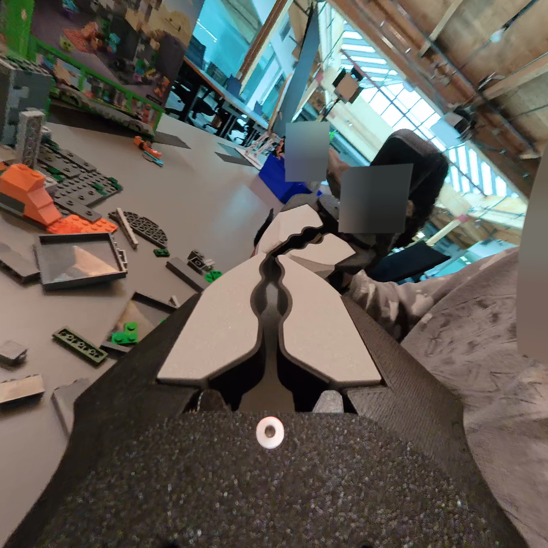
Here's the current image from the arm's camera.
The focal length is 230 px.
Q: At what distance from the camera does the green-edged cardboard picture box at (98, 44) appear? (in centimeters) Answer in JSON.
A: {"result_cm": 33.0}
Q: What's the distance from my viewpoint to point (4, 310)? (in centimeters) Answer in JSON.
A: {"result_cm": 13.9}
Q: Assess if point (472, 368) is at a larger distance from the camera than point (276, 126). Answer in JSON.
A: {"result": false}
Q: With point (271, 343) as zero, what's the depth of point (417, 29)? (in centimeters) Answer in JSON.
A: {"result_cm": 318.5}
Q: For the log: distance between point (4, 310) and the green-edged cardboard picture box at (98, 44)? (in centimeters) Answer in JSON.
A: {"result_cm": 41.0}
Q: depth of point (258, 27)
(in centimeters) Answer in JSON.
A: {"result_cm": 495.6}
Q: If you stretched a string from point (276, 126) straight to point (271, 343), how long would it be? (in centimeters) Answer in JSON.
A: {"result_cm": 106.7}
